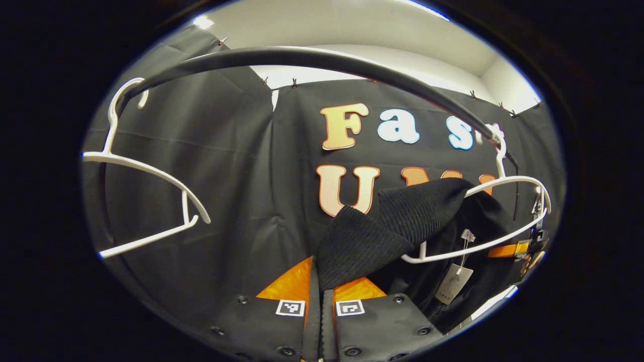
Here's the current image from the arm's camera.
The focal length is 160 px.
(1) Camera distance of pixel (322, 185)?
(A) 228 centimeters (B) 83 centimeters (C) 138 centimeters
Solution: B
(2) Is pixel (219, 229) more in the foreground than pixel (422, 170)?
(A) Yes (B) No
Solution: A
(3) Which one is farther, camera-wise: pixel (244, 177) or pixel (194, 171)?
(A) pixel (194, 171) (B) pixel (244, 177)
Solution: B
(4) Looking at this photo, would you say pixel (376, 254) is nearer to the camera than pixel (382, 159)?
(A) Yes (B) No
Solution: A
